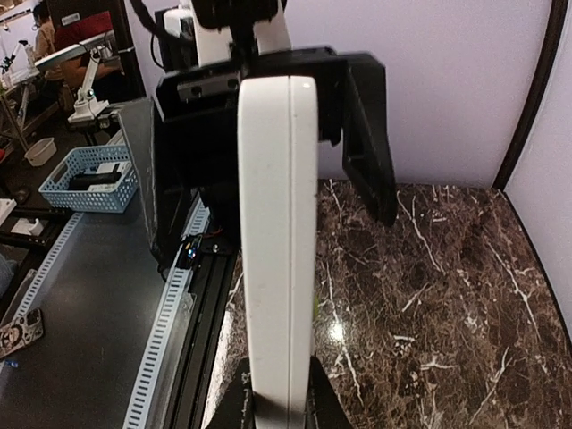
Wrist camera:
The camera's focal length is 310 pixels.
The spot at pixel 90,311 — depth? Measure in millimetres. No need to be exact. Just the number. 518
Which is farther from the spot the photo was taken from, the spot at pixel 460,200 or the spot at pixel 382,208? spot at pixel 460,200
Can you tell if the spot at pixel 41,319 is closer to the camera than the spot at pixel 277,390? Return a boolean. False
